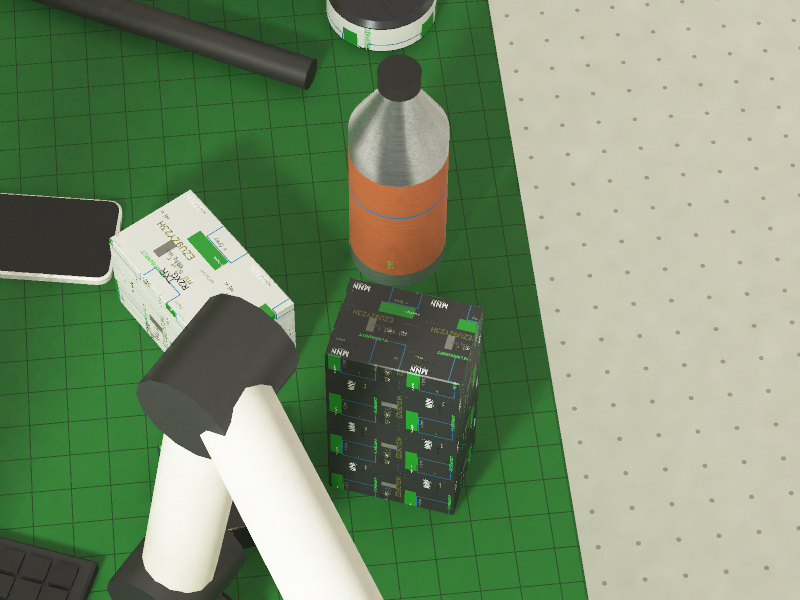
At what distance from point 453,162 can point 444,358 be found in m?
0.33

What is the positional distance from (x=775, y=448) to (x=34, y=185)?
36.06 inches

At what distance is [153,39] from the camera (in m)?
2.00

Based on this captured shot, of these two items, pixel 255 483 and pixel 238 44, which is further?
pixel 238 44

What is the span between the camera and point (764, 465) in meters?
2.54

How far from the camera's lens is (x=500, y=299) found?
188.5cm

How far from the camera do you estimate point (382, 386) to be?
1672 mm

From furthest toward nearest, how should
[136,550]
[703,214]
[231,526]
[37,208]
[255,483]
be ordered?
[703,214]
[37,208]
[231,526]
[136,550]
[255,483]

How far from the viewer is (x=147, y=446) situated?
5.953 ft

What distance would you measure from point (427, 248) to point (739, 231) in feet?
2.95

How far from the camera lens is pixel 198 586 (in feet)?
5.24

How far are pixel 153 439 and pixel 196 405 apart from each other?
0.47 metres

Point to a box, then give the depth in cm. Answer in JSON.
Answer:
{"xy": [402, 395], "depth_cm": 167.4}

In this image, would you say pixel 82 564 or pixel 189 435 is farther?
pixel 82 564

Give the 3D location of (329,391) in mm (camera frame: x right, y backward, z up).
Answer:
(-46, -1694, -59)

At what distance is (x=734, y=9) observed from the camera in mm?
2865

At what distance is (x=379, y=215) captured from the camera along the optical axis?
1.82 m

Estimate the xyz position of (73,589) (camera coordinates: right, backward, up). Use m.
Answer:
(-0.216, -1.737, -0.192)
